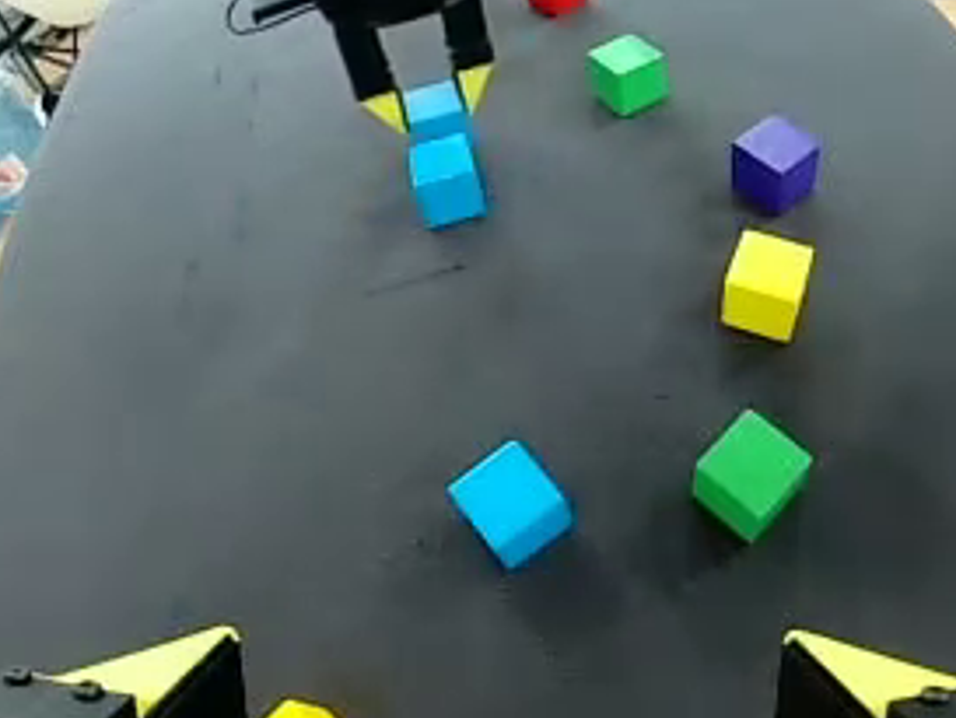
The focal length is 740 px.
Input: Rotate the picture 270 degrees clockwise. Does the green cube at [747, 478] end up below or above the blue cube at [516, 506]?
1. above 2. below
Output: 1. above
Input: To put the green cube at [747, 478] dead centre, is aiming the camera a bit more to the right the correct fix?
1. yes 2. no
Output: 1. yes
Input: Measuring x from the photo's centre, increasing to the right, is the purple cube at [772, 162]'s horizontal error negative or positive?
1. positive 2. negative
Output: 1. positive
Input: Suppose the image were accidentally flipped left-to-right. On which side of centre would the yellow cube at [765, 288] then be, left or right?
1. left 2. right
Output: 1. left
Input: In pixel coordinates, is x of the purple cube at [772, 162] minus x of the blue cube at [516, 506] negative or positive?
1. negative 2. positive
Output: 2. positive
